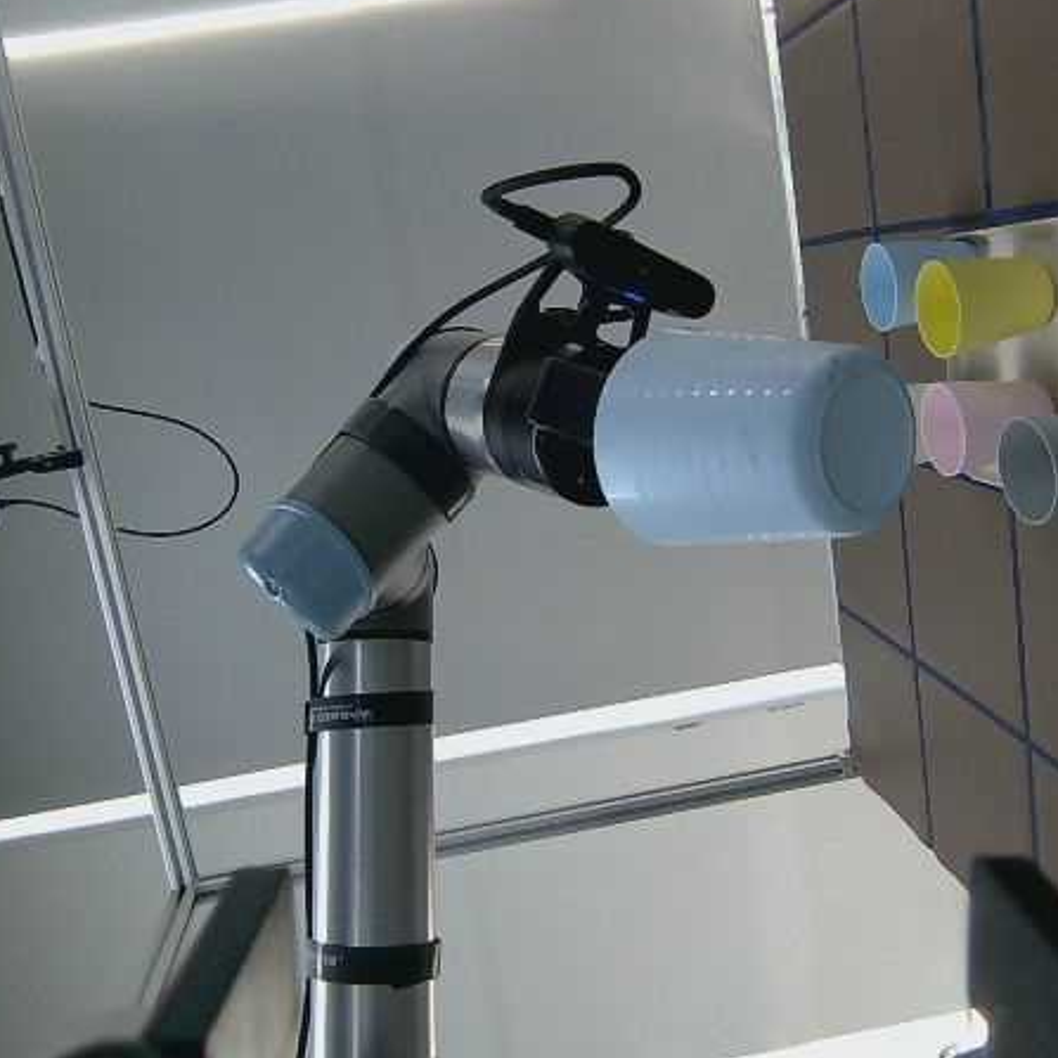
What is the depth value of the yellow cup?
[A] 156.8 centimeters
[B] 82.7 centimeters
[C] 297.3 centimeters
B
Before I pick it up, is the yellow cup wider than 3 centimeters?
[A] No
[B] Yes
B
